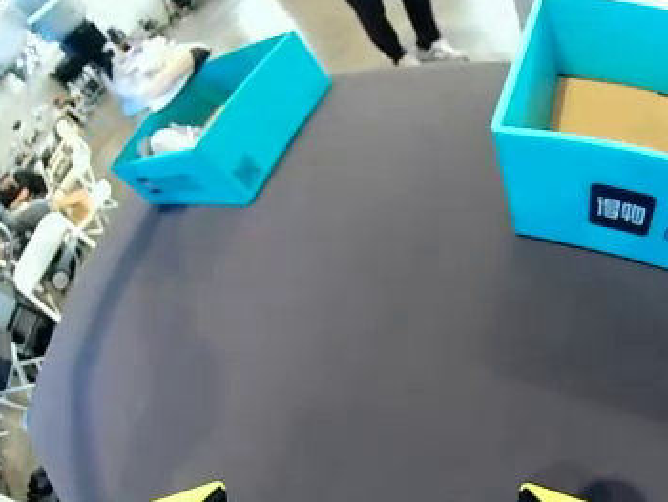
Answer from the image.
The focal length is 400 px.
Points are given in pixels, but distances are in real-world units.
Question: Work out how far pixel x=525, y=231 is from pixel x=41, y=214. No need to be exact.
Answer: I'd say 352 cm.

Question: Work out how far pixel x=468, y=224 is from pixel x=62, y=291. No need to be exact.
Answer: I'd say 377 cm.

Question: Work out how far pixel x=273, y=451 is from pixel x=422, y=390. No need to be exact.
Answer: I'd say 17 cm.

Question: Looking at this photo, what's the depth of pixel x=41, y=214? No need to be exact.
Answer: 269 cm or so.

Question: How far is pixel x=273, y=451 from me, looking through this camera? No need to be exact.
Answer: The depth is 38 cm.

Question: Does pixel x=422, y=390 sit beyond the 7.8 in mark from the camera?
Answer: Yes.

